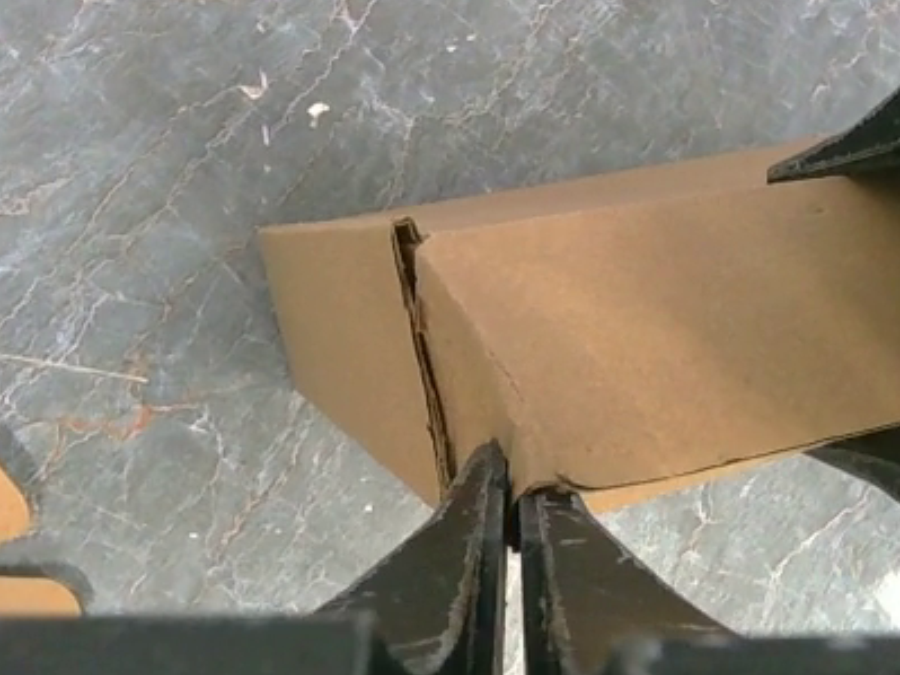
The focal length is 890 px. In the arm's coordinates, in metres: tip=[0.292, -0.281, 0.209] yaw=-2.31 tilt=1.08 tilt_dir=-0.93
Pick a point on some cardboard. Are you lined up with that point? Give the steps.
Cardboard: pixel (655, 328)
Where the gripper would land, going straight down: (338, 492)
Gap right in the image ≈ 0.025 m
Gap up in the image ≈ 0.024 m
Image right, in the arm's axes = (cos(yaw), sin(yaw)) = (cos(-2.31), sin(-2.31)) = (-0.674, -0.739)
Image up, in the arm's axes = (-sin(yaw), cos(yaw)) = (0.739, -0.674)
Move = gap right · image right + gap up · image up = 0.025 · (-0.674, -0.739) + 0.024 · (0.739, -0.674) = (0.001, -0.035) m
New position = tip + move = (0.292, -0.281) + (0.001, -0.035) = (0.293, -0.316) m
Distance to move = √(0.001² + (-0.035)²) = 0.035 m
Lined up (within 0.02 m)? 0.035 ≥ 0.02, so no
